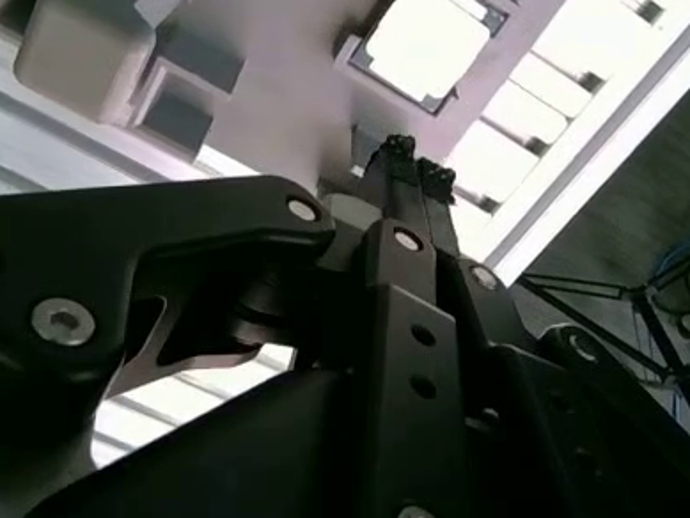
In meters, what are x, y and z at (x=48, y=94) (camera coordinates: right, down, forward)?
(-0.080, -0.044, 0.188)

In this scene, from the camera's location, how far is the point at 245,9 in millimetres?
310

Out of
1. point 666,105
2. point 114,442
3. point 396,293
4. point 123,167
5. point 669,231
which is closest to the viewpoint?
point 396,293

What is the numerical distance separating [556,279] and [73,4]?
1232 millimetres

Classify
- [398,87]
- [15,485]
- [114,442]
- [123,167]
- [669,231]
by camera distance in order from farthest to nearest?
[669,231] > [114,442] > [123,167] > [398,87] > [15,485]

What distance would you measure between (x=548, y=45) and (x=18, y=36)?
0.757ft

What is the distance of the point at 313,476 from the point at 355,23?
270mm

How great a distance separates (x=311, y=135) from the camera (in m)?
0.34

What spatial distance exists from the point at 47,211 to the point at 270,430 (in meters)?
0.04

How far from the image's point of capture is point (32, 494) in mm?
68

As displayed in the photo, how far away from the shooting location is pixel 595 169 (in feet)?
1.17

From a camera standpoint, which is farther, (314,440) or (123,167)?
(123,167)

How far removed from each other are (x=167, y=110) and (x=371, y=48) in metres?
0.10

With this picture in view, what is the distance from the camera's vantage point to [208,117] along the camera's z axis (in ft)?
1.11

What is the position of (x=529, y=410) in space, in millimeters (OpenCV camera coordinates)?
(23, 19, 89)

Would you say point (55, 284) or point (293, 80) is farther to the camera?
point (293, 80)

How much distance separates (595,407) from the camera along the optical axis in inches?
4.20

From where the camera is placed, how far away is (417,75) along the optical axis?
31.1 cm

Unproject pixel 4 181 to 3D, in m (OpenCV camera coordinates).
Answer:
(-0.180, -0.041, 0.370)

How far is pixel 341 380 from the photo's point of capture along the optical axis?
0.09 m

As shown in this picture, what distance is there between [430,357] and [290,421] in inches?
0.82

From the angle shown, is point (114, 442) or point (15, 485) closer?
point (15, 485)

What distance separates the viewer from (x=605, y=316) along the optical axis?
1.38 metres
